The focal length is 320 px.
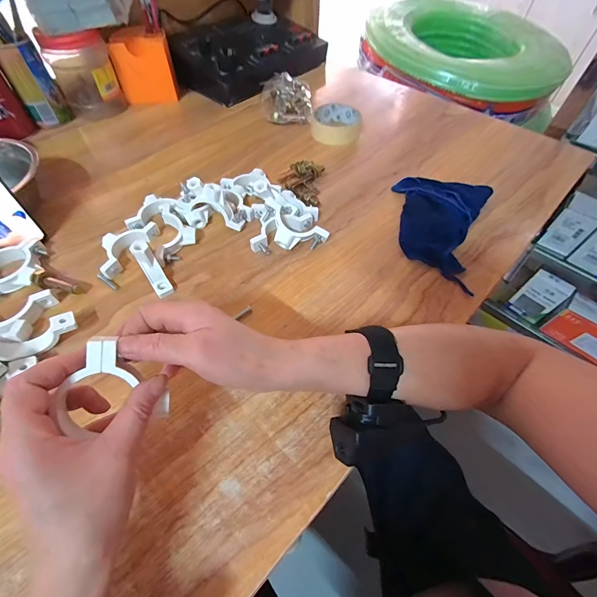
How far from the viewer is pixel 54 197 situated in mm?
449

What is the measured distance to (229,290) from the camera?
36.1 centimetres

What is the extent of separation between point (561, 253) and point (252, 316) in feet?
2.37

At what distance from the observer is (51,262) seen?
0.38m

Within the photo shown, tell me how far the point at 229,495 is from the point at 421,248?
1.059 ft

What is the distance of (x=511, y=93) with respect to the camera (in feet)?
2.54

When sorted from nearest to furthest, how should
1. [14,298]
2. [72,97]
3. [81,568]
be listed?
[81,568] < [14,298] < [72,97]

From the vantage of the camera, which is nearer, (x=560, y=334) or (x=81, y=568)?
(x=81, y=568)

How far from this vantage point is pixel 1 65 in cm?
47.9

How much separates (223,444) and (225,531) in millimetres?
62

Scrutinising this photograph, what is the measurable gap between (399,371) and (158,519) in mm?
216

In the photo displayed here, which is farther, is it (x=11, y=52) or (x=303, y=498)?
(x=11, y=52)

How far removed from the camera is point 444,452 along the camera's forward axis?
52.2 cm

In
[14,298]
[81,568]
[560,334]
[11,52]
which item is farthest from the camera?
[560,334]

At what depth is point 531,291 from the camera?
0.81 m

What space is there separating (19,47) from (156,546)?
2.282 feet

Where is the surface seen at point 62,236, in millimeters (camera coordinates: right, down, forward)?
(-309, -82, 406)

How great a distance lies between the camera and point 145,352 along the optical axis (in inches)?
7.90

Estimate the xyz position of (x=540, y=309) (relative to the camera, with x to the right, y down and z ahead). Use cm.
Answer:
(60.9, 2.8, 81.5)

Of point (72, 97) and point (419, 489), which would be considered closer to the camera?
point (419, 489)

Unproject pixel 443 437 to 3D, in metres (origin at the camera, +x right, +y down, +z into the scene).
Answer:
(0.284, 0.275, 0.629)

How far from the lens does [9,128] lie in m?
0.51

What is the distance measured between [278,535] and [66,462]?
0.16 m
